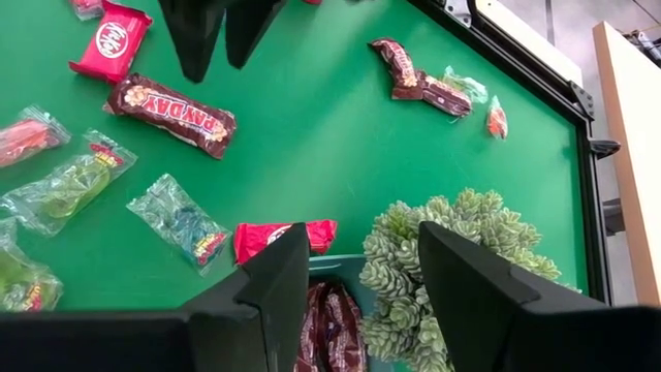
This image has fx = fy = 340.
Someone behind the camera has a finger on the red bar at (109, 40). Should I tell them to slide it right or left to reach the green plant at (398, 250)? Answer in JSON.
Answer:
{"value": "right"}
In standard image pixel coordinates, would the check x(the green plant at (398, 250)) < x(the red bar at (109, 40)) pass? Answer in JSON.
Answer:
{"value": "no"}
